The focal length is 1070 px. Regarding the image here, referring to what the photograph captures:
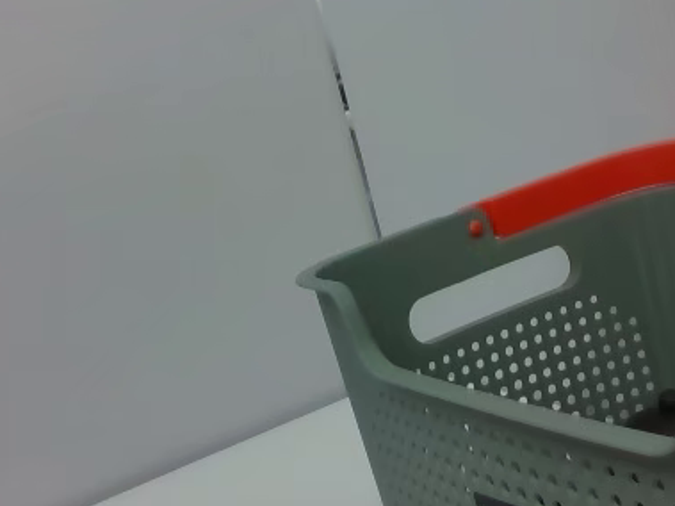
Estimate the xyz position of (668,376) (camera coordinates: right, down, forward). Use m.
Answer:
(0.196, 0.074, 0.649)

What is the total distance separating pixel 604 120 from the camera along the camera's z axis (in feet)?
2.342

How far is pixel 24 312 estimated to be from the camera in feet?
2.808

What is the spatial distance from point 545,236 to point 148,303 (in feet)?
1.278

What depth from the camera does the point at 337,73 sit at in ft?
3.071

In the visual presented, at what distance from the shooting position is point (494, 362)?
614mm

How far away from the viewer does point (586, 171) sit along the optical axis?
63.2 centimetres

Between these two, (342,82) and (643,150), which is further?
(342,82)

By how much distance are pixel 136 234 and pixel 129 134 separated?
0.268 feet

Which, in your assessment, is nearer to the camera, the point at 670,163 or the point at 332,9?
the point at 670,163

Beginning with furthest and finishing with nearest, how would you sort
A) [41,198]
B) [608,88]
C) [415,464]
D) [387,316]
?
[41,198], [608,88], [387,316], [415,464]

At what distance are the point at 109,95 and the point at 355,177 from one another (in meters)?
0.226

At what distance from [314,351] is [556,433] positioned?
0.597 m

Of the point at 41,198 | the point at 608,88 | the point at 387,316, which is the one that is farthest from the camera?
the point at 41,198

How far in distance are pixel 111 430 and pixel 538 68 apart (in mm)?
447

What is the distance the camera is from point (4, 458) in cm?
85.8

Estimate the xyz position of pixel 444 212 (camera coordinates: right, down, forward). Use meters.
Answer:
(0.088, -0.033, 0.894)

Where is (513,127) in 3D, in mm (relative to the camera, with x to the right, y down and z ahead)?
(129, -92, 793)

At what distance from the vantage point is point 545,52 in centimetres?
74.4

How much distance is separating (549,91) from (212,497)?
388mm

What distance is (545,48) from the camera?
74.3 cm

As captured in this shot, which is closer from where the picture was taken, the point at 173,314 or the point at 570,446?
the point at 570,446

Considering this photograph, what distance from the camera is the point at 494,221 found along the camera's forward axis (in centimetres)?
61.4
